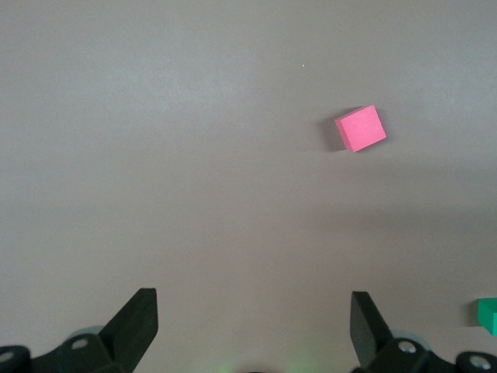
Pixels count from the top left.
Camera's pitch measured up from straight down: 13 deg
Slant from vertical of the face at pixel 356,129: 89 deg
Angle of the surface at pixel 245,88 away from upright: 90 deg
